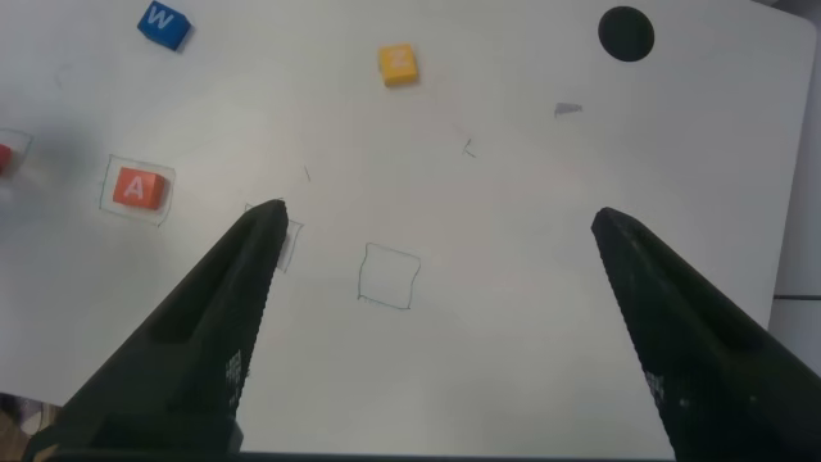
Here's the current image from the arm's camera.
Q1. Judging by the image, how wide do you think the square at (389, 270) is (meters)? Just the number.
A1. 0.047

